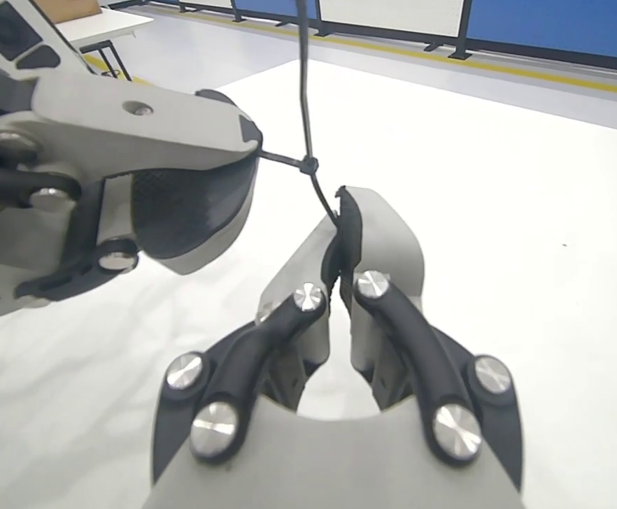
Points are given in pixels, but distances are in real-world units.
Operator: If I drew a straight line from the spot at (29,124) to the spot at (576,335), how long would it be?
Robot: 27.7 centimetres
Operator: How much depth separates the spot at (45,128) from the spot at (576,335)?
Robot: 10.7 centimetres
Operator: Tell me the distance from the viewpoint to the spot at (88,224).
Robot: 11.2 centimetres
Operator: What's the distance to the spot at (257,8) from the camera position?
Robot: 306.9 centimetres
